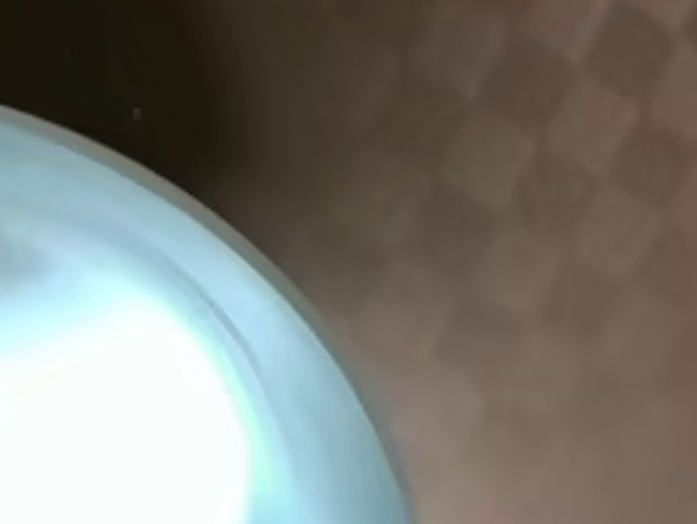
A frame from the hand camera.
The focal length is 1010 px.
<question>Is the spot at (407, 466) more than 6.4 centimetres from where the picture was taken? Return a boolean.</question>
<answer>true</answer>
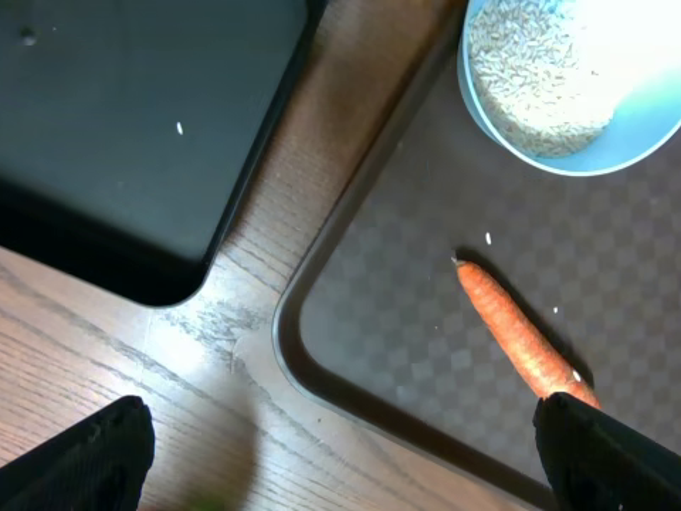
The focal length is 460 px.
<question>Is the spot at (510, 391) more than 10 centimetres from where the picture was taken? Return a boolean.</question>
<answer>true</answer>
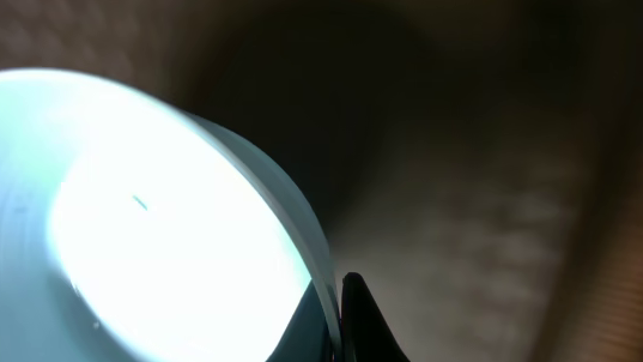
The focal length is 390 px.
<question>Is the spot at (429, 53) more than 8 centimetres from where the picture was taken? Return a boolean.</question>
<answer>true</answer>
